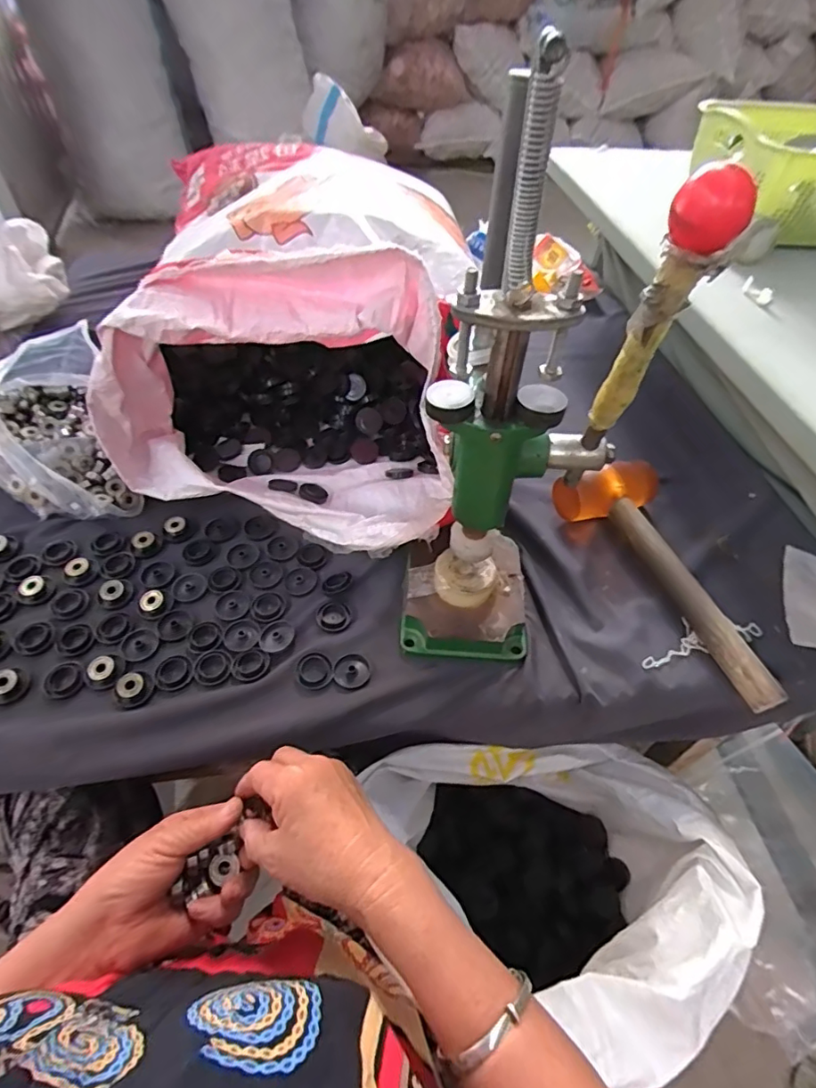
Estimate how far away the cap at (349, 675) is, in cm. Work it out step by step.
Edges: (333, 673), (370, 673)
Real size: about 3.4 cm
Size in pixels = 370 - 333 = 37 px
Focal length: about 520 px
Depth = focal length * real size / size in pixels = 520 * 3.4 / 37 = 47.8 cm
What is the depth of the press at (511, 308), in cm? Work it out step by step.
Edges: (728, 161), (467, 612)
Real size: about 36.0 cm
Size in pixels = sqrt((728 - 467)^2 + (612 - 161)^2) = 521 px
Depth = focal length * real size / size in pixels = 520 * 36.0 / 521 = 35.9 cm
